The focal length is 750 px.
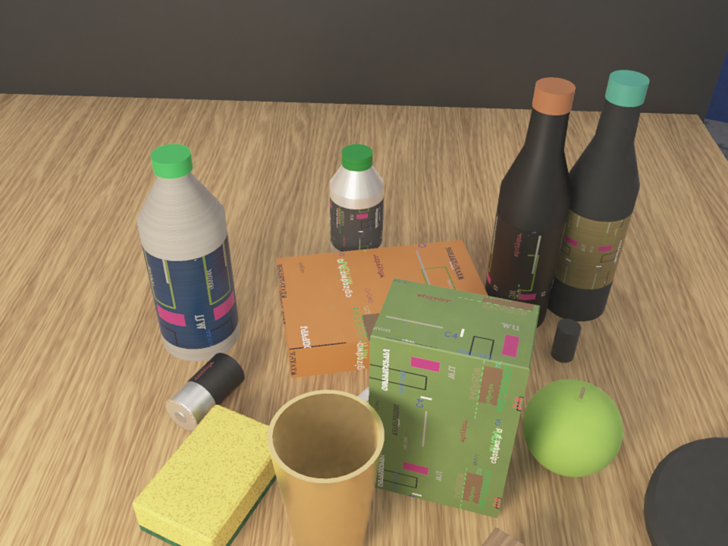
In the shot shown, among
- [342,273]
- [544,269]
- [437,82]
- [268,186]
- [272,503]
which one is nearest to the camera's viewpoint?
[272,503]

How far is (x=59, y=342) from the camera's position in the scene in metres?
0.680

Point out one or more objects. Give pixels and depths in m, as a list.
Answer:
- battery [205,390]: 0.597 m

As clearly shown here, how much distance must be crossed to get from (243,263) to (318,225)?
0.100m

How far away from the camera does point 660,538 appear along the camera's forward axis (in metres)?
0.517

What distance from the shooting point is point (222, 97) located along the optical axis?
3.455 feet

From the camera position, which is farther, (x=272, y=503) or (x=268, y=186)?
(x=268, y=186)

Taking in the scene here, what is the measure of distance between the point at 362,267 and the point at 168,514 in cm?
29.8

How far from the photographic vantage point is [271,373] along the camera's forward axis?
0.653 m

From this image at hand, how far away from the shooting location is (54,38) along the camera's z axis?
100.8 centimetres

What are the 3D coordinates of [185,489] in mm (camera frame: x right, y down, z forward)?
(-124, 151, 524)

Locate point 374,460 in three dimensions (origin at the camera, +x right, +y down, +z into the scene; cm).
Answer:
(0.6, 11.1, 44.5)

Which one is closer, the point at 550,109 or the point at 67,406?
the point at 550,109

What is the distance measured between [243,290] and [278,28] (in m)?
0.420

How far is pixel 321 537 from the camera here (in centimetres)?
47.9

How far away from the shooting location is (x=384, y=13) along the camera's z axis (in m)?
0.969

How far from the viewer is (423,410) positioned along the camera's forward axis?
0.495 metres

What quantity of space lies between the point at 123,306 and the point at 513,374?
416 mm
